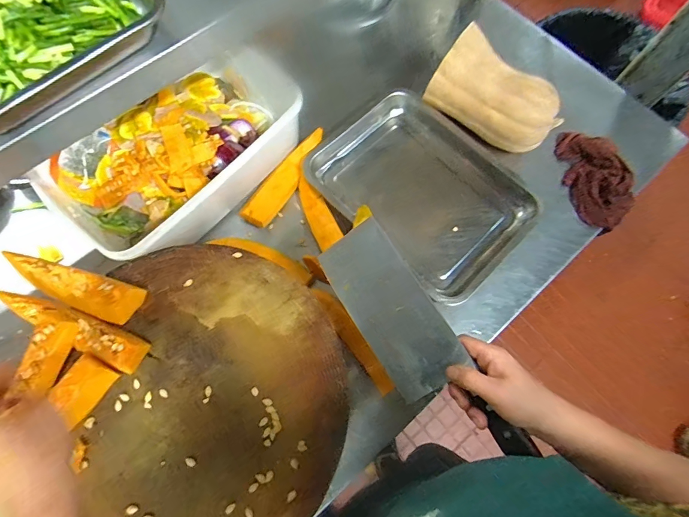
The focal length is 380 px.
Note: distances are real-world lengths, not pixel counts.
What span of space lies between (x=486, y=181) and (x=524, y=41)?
1.441ft

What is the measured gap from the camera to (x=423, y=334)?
440 mm

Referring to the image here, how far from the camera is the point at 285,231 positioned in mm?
657

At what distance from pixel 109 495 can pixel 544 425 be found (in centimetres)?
48.1

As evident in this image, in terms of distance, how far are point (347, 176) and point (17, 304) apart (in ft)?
1.66

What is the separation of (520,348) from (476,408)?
4.232 ft

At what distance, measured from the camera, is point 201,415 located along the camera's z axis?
469 mm

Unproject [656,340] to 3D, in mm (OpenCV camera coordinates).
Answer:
(1220, 322, 1490)

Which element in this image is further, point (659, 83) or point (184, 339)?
point (659, 83)

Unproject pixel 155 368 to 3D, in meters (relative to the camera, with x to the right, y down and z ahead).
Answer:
(-0.241, 0.140, 0.486)

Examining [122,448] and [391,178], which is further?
[391,178]

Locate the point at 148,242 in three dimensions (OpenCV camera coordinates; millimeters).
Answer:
(-278, -23, 542)

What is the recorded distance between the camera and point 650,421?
1463 millimetres

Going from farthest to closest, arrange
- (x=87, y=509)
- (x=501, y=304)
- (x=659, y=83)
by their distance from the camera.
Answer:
(x=659, y=83), (x=501, y=304), (x=87, y=509)

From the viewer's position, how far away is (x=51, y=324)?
17.65 inches

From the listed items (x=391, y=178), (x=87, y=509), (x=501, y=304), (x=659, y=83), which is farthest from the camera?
(x=659, y=83)

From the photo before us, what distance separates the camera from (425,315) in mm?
440

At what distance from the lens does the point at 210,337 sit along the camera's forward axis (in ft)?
1.62

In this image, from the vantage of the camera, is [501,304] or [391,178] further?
[391,178]

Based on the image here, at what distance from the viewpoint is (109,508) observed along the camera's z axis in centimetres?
43.3

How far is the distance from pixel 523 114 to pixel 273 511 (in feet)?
2.20

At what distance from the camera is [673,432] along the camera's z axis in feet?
4.70

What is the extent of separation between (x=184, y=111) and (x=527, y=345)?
1478mm
